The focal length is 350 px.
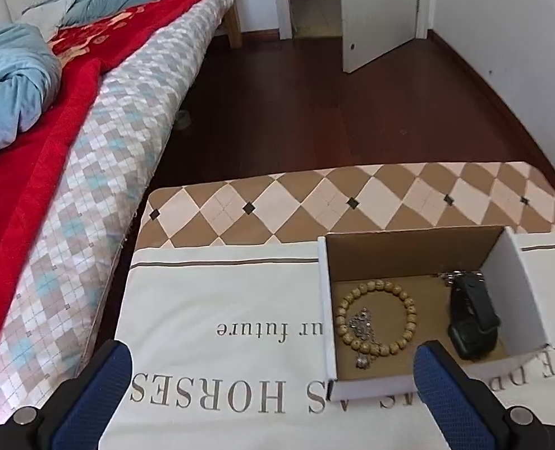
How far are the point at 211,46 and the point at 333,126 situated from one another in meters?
1.181

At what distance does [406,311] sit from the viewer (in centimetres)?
29.9

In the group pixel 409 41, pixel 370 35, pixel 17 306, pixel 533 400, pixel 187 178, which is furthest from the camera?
pixel 409 41

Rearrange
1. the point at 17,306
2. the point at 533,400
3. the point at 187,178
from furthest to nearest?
the point at 187,178
the point at 17,306
the point at 533,400

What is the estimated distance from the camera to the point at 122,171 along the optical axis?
490mm

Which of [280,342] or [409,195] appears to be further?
[409,195]

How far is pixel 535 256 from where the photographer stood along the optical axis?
0.316m

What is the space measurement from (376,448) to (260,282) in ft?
0.628

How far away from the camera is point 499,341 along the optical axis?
0.862 feet

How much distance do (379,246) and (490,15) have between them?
5.046 feet

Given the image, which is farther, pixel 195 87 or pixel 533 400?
pixel 195 87

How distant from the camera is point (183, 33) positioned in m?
0.873

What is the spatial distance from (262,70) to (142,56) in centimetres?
101.6

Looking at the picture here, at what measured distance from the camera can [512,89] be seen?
1108 mm

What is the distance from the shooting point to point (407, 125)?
123.4 centimetres

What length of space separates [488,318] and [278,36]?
2.096m

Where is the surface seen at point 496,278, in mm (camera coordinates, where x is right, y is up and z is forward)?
(213, -49, 283)

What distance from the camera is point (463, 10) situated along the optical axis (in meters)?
1.333

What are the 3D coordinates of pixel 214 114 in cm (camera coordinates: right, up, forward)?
(-26.5, 47.5, 139.9)

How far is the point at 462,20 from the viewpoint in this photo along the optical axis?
1385 millimetres

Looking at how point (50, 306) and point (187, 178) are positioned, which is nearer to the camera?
point (50, 306)

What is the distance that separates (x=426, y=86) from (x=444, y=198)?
1.321m

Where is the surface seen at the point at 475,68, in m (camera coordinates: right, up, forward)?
(0.988, 0.798, 1.390)
